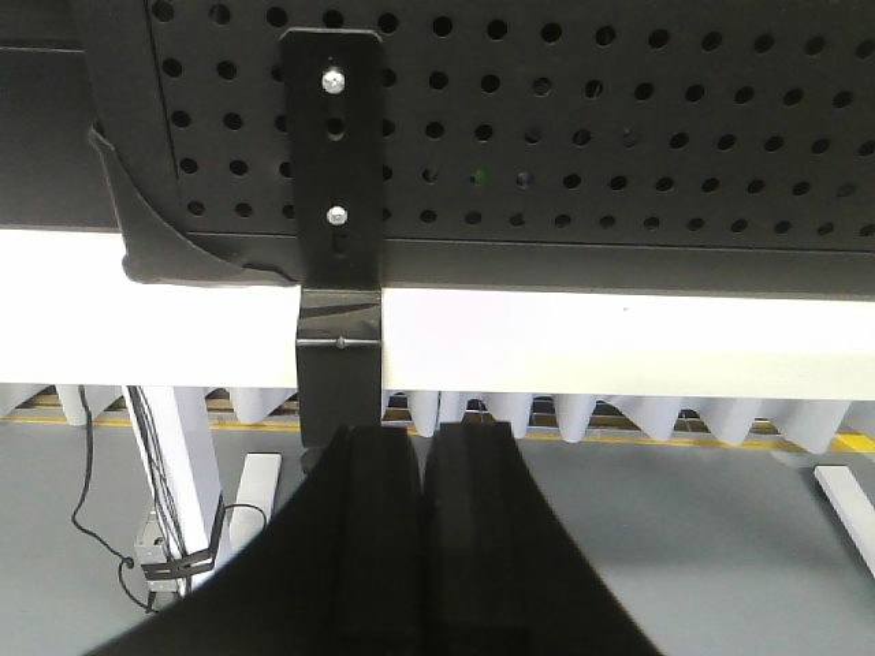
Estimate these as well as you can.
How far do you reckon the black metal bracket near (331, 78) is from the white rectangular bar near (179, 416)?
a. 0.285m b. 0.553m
b. 0.553m
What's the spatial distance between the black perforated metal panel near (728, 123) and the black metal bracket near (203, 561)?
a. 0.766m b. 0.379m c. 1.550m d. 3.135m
a. 0.766m
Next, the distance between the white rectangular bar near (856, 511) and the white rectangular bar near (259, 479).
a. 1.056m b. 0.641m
a. 1.056m
